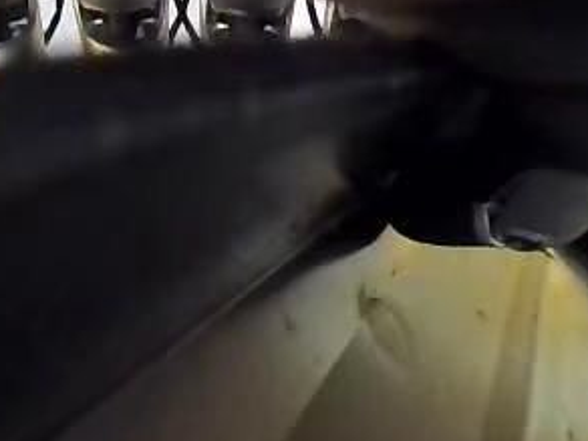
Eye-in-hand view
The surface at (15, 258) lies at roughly 7.9cm from the camera.
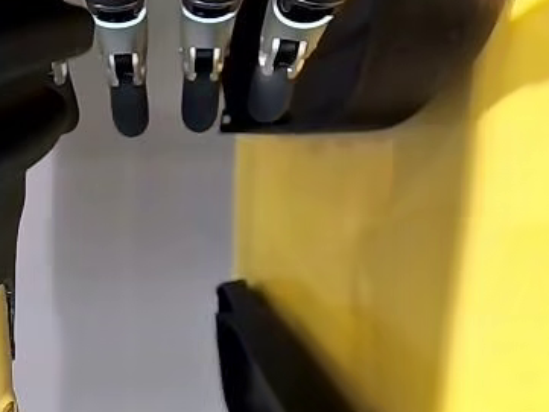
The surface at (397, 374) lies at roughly 23.5cm from the camera.
